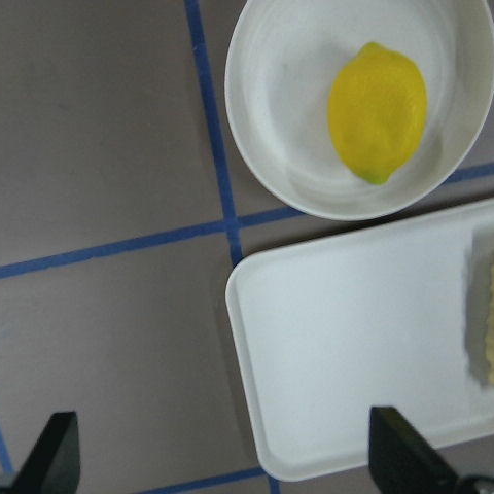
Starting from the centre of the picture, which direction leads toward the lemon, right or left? right
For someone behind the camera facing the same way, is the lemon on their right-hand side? yes
